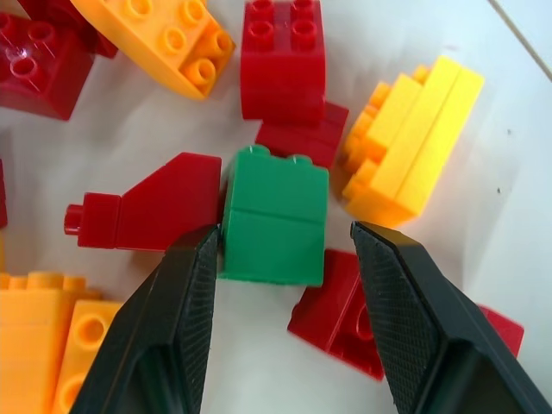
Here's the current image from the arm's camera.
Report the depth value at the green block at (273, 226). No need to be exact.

10 centimetres.

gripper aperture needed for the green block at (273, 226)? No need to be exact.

3 centimetres.

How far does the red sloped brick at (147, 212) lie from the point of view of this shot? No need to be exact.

10 centimetres.

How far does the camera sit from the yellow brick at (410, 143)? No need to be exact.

11 centimetres.

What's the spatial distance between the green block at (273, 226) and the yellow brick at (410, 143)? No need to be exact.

5 centimetres.

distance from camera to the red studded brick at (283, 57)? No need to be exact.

11 centimetres.

